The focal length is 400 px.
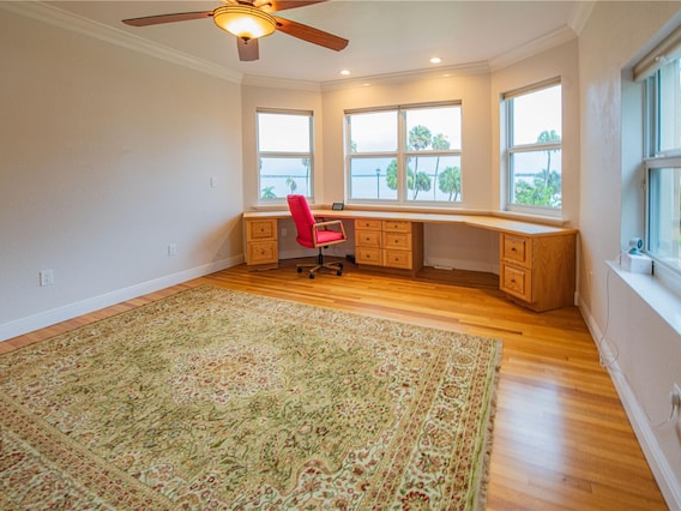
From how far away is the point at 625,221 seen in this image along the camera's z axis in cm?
223

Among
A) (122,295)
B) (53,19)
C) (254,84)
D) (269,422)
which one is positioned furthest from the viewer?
(254,84)

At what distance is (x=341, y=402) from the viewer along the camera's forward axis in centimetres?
215

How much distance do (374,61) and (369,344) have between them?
3445 mm

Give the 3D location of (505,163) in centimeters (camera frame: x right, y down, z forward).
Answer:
(194, -108, 472)

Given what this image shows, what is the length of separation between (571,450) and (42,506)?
2.13 meters

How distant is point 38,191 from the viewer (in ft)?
10.9

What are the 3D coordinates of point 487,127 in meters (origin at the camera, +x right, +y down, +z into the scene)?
(1.77, -1.53, 4.82)

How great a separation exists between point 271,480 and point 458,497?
72 cm

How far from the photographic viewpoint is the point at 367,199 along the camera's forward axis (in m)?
5.80

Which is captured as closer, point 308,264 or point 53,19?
point 53,19

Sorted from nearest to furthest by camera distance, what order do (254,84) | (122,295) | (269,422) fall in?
(269,422) → (122,295) → (254,84)

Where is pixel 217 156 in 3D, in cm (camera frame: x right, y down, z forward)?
(-158, -127, 517)

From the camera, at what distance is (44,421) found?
2.04m

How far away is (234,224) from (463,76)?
3.49m

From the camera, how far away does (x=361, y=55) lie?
4.48 meters

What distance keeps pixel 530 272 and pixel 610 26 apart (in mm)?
1865

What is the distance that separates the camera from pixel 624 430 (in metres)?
1.87

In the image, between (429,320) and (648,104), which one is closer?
(648,104)

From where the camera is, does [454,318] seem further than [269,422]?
Yes

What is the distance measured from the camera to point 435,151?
205 inches

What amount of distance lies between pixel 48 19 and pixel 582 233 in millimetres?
4788

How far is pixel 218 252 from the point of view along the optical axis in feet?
17.4
